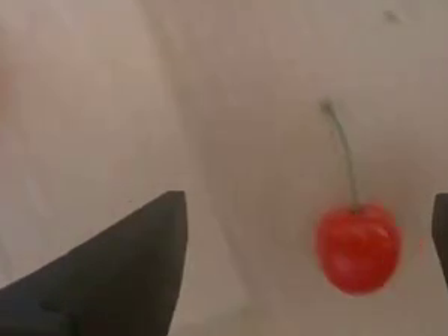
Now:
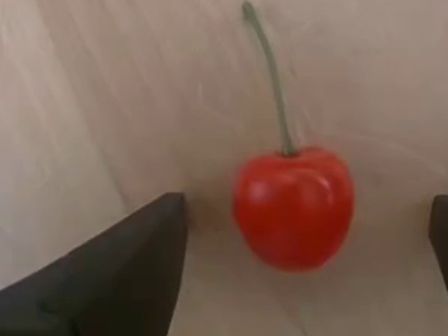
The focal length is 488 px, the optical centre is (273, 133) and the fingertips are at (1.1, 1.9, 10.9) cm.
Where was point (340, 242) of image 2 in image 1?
[390, 275]
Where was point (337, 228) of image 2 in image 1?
[390, 266]
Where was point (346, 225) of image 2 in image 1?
[395, 262]
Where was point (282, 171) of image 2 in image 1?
[351, 224]
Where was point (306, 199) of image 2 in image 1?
[368, 245]
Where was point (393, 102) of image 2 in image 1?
[427, 171]
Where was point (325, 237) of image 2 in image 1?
[381, 273]
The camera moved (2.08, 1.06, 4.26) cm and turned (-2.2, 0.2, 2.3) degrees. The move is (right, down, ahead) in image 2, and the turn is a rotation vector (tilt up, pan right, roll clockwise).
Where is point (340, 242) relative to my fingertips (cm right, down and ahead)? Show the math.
In image 1: (390, 275)
Lens distortion: small
Corrected for the turn = (390, 275) rotated by (2.2, -0.2, -2.3) degrees = (392, 250)
Disparity in x = 392 - 340 = 52 px
Pixels from centre = 392 - 273 = 119 px
Depth = (focal length × move right - pixels from centre × move ahead) / disparity = (488 × 2.08 - 119 × 4.26) / 52 = (1015.04 - 506.94) / 52 = 508.1 / 52 = 9.8 cm
Right of the camera = (x - centre x) × depth / focal length = (340 - 273) × 9.8 / 488 = 1.3 cm
Down from the camera = (y - centre y) × depth / focal length = (242 - 133) × 9.8 / 488 = 2.2 cm
Offset = (right, down, depth) - fingertips = (1.3, 2.2, 9.8) - (1.1, 1.9, 10.9) = (0.2, 0.3, -1.1) cm
Between the fingers? yes
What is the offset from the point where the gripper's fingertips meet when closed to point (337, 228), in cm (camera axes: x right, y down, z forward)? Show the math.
In image 1: (390, 266)
Lens distortion: small
Corrected for the turn = (390, 266) rotated by (2.2, -0.2, -2.3) degrees = (392, 241)
Disparity in x = 392 - 337 = 55 px
Pixels from centre = 392 - 273 = 119 px
Depth = (focal length × move right - pixels from centre × move ahead) / disparity = (488 × 2.08 - 119 × 4.26) / 55 = (1015.04 - 506.94) / 55 = 508.1 / 55 = 9.2 cm
Right of the camera = (x - centre x) × depth / focal length = (337 - 273) × 9.2 / 488 = 1.2 cm
Down from the camera = (y - centre y) × depth / focal length = (228 - 133) × 9.2 / 488 = 1.8 cm
Offset = (right, down, depth) - fingertips = (1.2, 1.8, 9.2) - (1.1, 1.9, 10.9) = (0.1, -0.1, -1.7) cm
Between the fingers? yes
